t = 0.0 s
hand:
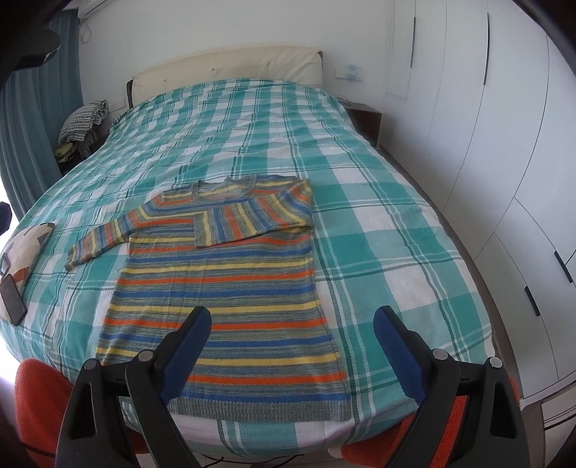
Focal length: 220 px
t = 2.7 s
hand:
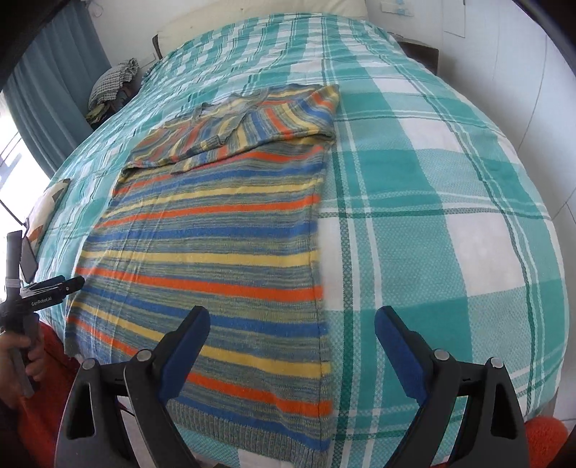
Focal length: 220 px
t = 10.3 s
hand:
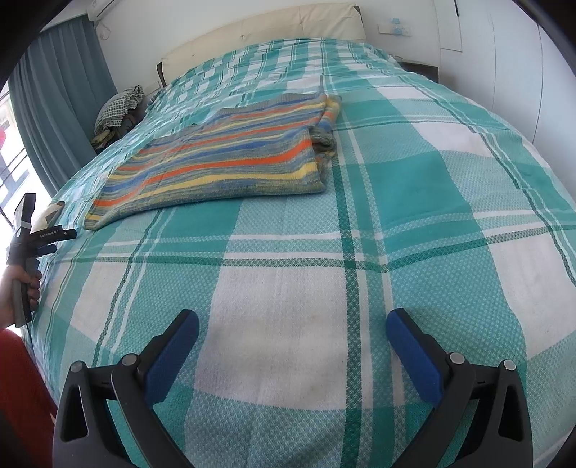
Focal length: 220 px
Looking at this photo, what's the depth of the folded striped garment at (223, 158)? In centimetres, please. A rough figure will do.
22 centimetres.
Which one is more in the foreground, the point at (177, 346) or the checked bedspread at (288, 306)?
The point at (177, 346).
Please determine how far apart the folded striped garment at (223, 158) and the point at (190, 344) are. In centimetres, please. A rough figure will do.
20 centimetres.
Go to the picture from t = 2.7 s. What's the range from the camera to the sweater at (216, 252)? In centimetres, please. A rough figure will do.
19 centimetres.
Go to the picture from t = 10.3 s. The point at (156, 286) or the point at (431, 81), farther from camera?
The point at (431, 81).
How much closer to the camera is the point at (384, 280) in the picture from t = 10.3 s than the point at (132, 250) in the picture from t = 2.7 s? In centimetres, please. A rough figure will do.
11 centimetres.
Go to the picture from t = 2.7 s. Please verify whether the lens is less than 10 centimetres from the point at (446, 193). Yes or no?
No.
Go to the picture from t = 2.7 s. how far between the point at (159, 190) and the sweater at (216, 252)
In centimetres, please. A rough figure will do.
17 centimetres.
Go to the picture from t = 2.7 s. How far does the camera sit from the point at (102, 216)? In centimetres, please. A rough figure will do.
28 centimetres.
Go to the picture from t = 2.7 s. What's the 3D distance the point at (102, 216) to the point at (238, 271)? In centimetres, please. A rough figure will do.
31 centimetres.
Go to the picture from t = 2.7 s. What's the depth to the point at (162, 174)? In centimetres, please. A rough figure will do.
29 centimetres.
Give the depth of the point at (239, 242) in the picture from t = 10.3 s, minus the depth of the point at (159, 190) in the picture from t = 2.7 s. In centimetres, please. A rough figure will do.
-12 centimetres.
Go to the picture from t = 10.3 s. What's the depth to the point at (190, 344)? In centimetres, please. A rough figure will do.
9 centimetres.
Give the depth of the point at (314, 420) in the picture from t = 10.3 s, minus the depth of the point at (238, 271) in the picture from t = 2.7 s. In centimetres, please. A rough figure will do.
-11 centimetres.
